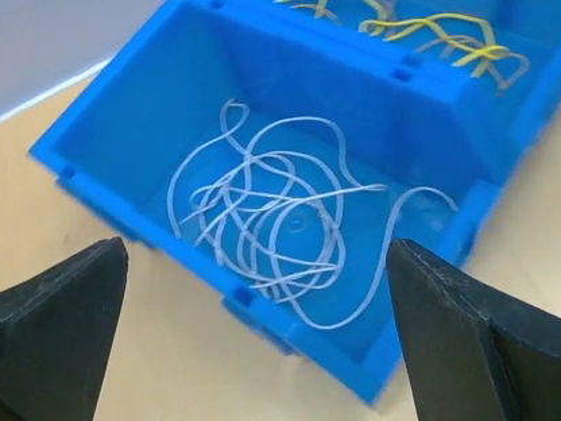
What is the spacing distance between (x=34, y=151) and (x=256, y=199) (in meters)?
0.15

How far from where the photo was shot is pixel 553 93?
31.6cm

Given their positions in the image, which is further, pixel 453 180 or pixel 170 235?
pixel 453 180

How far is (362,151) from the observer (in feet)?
1.21

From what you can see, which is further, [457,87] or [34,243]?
[34,243]

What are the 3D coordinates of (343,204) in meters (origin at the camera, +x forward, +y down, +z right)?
(0.371, -0.005, 0.044)

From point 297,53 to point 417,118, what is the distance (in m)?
0.08

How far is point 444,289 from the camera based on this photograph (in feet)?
0.34

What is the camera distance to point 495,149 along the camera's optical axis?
29.0cm

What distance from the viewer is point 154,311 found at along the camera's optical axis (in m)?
0.38

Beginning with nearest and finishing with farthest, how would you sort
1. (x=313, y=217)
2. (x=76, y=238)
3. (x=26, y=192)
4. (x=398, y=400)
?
1. (x=398, y=400)
2. (x=313, y=217)
3. (x=76, y=238)
4. (x=26, y=192)

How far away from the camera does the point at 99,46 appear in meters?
0.49

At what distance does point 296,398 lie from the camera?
0.33 m

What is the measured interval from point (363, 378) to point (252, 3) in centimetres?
23.0

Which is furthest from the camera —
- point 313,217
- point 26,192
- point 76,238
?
point 26,192

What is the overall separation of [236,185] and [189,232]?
0.05 meters

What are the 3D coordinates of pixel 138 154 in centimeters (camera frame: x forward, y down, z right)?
(36.4, -3.9, -9.9)

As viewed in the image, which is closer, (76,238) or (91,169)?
(91,169)

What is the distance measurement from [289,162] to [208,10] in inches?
4.83

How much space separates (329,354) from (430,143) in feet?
0.44

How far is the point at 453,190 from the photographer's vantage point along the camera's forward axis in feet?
1.09

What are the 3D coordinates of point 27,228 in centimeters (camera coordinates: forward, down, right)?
(43.5, 1.5, -21.0)

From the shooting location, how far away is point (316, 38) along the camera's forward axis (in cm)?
30.2
